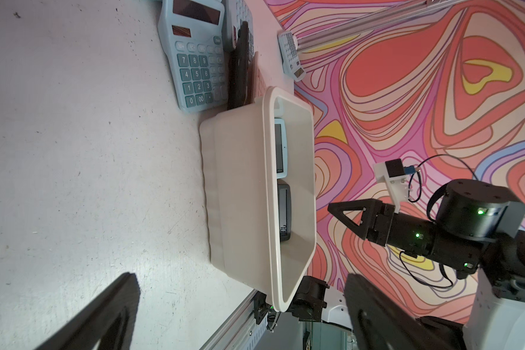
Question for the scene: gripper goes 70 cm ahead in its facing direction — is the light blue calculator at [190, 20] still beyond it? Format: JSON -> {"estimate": false}
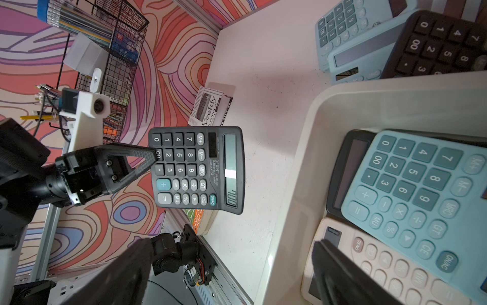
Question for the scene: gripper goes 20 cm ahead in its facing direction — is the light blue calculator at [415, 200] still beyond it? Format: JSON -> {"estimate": false}
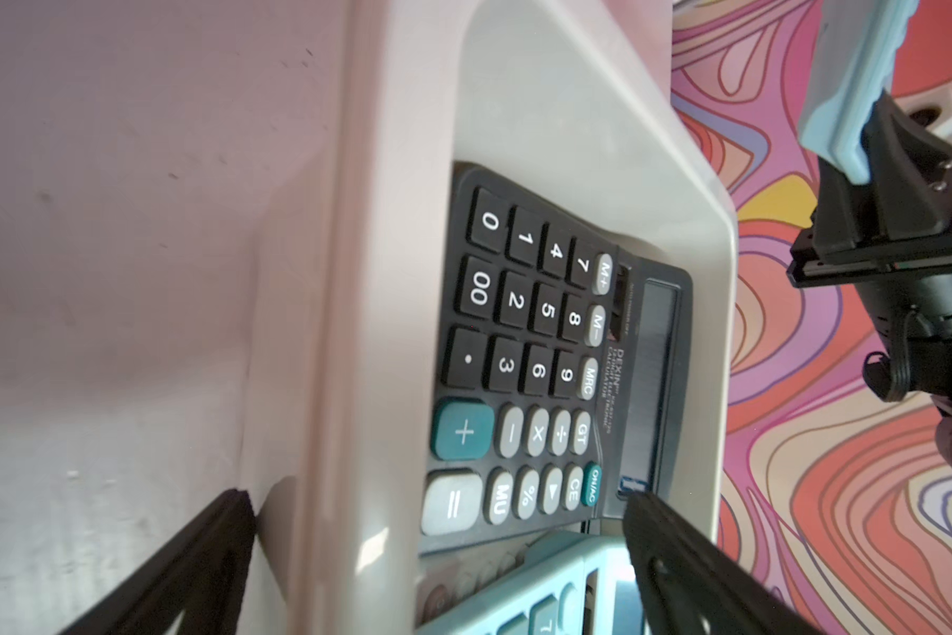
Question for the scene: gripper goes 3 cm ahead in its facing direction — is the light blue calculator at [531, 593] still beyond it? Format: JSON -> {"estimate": false}
